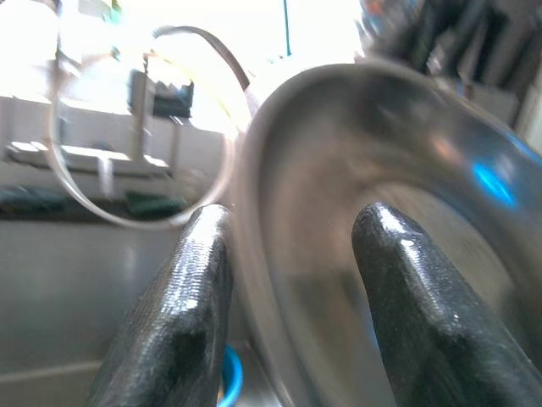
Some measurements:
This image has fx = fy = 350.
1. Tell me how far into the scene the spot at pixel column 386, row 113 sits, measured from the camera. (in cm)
18.3
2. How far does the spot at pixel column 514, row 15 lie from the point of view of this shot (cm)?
38.4
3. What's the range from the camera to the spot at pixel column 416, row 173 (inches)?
7.6
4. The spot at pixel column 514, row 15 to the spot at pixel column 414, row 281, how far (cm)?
46.8
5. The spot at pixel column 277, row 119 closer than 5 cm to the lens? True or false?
false
